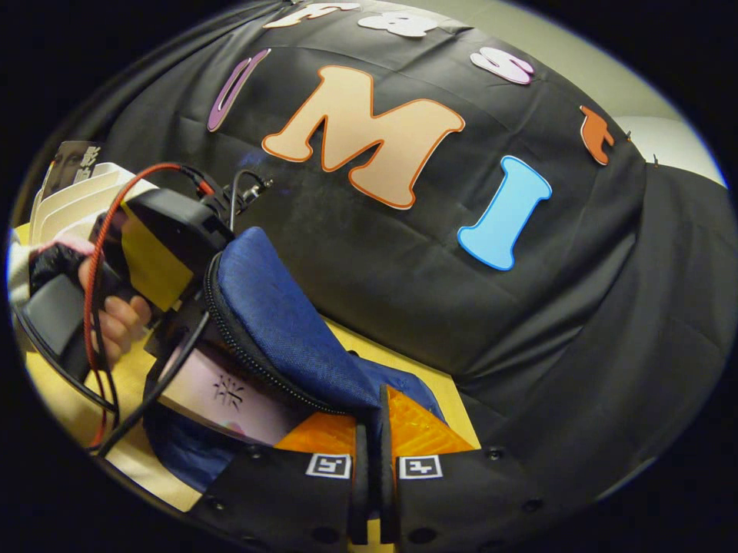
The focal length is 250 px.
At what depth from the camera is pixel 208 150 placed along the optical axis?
474mm

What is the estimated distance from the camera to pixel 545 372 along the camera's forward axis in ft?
2.073

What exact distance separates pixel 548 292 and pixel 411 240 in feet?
1.409

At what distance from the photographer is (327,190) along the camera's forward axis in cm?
52.1

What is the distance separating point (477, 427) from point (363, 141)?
107.6cm

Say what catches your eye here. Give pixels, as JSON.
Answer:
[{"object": "red cable", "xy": [97, 254]}, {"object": "schoolbag", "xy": [284, 322]}]

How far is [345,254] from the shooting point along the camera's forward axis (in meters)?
0.569

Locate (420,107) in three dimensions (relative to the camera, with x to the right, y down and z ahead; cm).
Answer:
(10.9, -42.7, 42.0)

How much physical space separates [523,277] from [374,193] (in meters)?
0.441

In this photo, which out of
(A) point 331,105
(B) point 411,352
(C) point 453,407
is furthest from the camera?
(B) point 411,352

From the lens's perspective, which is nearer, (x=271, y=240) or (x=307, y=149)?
(x=307, y=149)

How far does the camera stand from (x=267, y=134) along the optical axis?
46.8 centimetres

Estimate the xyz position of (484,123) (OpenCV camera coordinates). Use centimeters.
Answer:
(26.6, -41.4, 42.9)

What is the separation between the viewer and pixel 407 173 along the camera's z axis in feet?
1.606

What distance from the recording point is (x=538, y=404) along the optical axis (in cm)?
58.8

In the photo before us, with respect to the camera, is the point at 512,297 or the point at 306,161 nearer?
the point at 306,161

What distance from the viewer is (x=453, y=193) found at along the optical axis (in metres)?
0.499

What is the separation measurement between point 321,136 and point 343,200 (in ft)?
0.598
